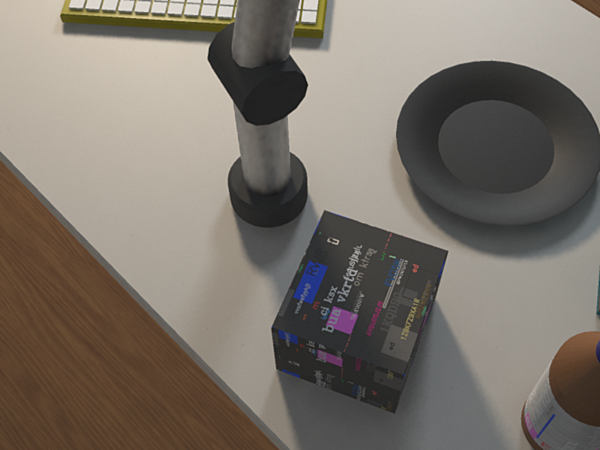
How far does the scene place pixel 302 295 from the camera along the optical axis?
684 millimetres

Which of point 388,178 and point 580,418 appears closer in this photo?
point 580,418

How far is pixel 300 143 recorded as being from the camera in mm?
875

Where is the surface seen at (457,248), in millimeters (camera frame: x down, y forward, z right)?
(23, 808, 151)

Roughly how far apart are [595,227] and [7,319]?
1298 millimetres

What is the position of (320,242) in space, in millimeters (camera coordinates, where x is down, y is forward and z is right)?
(15, 708, 17)

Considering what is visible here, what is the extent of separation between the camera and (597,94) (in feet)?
2.954

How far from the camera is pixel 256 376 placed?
74.7 cm

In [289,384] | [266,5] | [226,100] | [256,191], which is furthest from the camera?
[226,100]

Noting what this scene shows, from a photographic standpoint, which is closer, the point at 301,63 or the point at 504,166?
the point at 504,166

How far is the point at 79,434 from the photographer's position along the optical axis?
63.53 inches

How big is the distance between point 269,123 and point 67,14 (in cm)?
39.2

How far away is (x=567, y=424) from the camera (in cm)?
63.2

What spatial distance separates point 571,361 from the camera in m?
0.608

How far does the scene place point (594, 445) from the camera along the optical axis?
0.656 meters

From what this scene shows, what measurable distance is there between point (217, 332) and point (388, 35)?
40.1cm

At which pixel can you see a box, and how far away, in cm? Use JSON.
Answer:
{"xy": [358, 310], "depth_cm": 67.6}

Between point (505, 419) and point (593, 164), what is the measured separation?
0.279m
